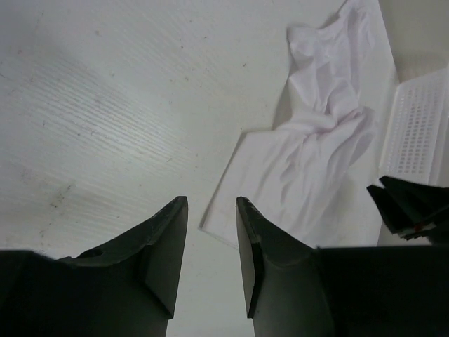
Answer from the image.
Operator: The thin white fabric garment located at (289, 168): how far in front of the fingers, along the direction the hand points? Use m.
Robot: 0.149 m.
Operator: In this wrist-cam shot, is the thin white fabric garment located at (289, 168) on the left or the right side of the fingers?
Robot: Right.
